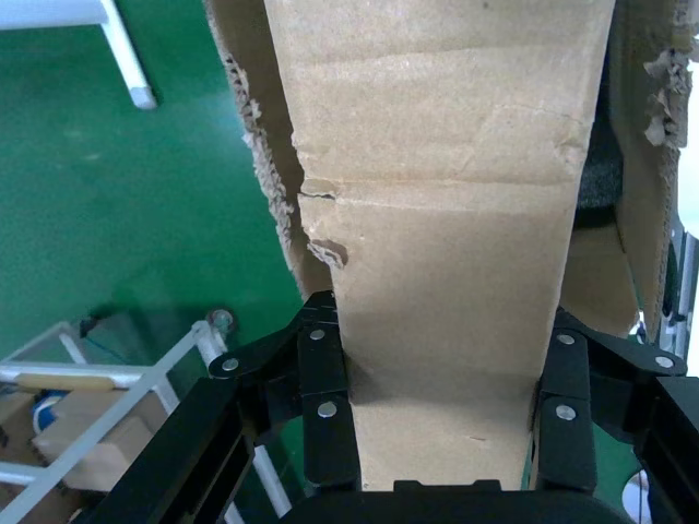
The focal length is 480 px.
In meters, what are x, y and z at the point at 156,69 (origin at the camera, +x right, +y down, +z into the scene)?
(-0.529, -0.532, 1.352)

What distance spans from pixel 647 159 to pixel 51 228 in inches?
78.52

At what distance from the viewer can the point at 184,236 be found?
1.624 meters

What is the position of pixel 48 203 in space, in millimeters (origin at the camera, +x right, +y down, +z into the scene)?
(-1072, -209, 1771)

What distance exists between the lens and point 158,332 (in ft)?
6.354

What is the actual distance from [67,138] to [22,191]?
0.363 metres

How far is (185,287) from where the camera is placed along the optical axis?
175.1 cm

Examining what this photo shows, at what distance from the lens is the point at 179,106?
1381 millimetres

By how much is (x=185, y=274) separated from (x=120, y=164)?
0.415m

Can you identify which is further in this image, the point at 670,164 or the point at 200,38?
the point at 200,38

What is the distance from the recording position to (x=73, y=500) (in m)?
1.479

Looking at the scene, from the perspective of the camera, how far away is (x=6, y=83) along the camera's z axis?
1.569 metres

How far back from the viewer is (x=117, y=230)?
67.63 inches

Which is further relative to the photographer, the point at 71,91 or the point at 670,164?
the point at 71,91

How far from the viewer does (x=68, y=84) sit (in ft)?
4.873

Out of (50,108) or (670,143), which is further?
(50,108)

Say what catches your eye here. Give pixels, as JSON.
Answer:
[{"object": "small cardboard box", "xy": [443, 219]}]

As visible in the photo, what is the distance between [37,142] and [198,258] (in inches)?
25.42
